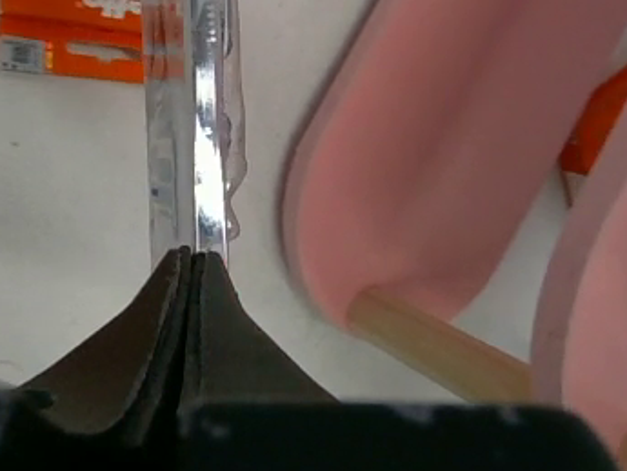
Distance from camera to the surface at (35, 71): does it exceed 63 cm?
No
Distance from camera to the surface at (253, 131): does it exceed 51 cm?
No
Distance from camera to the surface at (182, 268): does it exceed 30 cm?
No
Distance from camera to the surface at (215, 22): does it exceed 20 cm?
No
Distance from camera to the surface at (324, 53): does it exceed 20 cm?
Yes
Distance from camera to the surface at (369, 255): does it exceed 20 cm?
Yes
